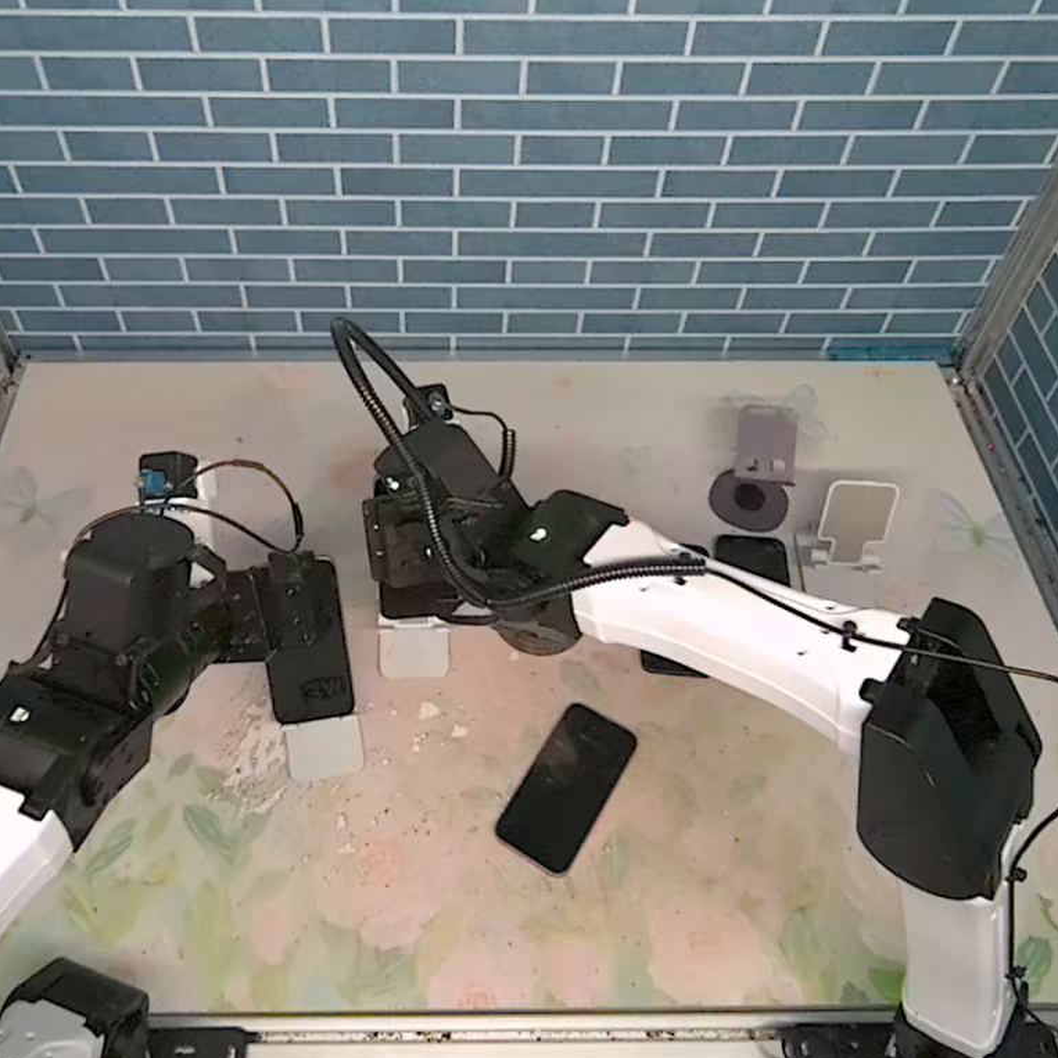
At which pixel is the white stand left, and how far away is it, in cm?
(329, 749), 91.8 cm
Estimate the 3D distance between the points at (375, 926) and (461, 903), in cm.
7.2
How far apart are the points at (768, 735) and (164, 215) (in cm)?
82.4
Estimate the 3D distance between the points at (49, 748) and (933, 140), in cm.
100.9
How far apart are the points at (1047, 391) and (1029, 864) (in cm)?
53.2
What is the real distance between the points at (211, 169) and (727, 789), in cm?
79.8
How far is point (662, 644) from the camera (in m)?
0.594
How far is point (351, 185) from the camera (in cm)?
108.8
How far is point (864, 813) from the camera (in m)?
0.521
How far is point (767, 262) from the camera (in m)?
1.177
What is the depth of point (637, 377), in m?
1.237
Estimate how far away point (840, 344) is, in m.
1.282
